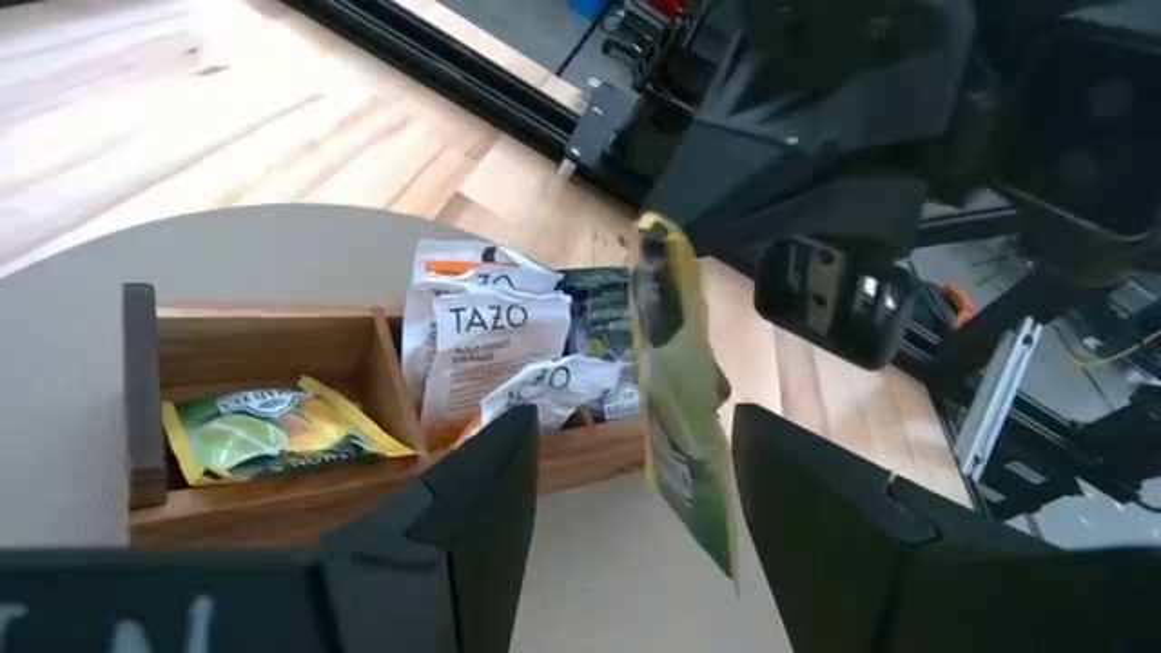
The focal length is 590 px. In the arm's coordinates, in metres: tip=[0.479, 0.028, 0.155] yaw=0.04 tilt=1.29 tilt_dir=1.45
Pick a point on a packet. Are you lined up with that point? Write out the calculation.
Packet: pixel (684, 409)
Going straight down, the gripper lands: below the picture
Error right in the picture ≈ 0.008 m
Error up in the picture ≈ 0.007 m
Picture right, in the arm's axes = (cos(yaw), sin(yaw)) = (cos(0.04), sin(0.04)) = (0.999, 0.040)
Picture up, in the arm's axes = (-sin(yaw), cos(yaw)) = (-0.040, 0.999)
Move = error right × picture right + error up × picture up = 0.008 × (0.999, 0.040) + 0.007 × (-0.040, 0.999) = (0.008, 0.007) m
New position = tip + move = (0.479, 0.028) + (0.008, 0.007) = (0.487, 0.035) m
Length of the move = √(0.008² + 0.007²) = 0.011 m
Lined up (within 0.02 m)? 0.011 < 0.02, so yes
